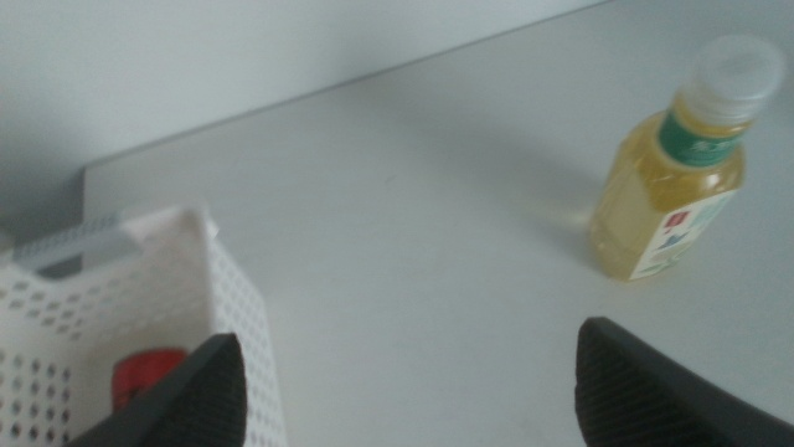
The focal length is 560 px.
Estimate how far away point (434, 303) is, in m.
0.45
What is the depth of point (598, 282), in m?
0.43
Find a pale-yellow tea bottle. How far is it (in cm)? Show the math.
Pixel: (671, 174)
Endpoints: (645, 120), (732, 195)
Apparent size = √((732 - 645)² + (195 - 120)²) = 115 px
True size ≈ 6.3 cm
Depth = focal length × true size / apparent size = 560 × 6.3 / 115 = 30.7 cm
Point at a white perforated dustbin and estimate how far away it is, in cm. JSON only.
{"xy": [236, 292], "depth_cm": 38.1}
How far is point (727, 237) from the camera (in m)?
0.43
